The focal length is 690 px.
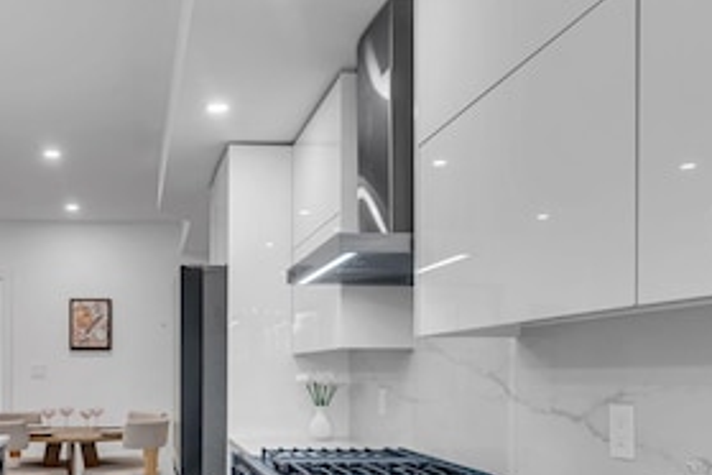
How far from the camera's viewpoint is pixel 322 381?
11.2ft

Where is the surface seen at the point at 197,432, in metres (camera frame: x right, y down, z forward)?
(-0.78, 0.97, 3.28)

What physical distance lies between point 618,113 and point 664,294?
0.99 feet

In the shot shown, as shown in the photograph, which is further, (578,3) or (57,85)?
(57,85)

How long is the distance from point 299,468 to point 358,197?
3.07ft

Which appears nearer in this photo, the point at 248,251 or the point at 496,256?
the point at 496,256

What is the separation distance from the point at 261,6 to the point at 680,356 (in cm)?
159

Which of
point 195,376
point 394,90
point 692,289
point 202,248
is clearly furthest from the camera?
point 202,248

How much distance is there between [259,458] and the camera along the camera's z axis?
7.52 ft

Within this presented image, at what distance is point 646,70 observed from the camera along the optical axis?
4.00 feet

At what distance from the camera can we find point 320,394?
10.5 feet

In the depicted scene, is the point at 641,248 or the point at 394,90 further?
the point at 394,90

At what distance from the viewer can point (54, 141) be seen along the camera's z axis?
4224 mm

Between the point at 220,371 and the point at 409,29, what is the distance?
1.79 m

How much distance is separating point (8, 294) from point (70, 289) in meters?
0.59

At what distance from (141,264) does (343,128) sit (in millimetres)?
4235

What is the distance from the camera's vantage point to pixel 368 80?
2.45m

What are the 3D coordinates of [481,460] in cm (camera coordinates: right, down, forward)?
(35, 67, 212)

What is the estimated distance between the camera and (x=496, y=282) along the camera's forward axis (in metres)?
1.58

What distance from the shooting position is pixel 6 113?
3718 mm

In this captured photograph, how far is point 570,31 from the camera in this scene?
1418mm

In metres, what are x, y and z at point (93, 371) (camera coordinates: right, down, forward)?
(-2.50, 1.26, 6.15)

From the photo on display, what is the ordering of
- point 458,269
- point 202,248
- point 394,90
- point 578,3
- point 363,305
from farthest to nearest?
1. point 202,248
2. point 363,305
3. point 394,90
4. point 458,269
5. point 578,3
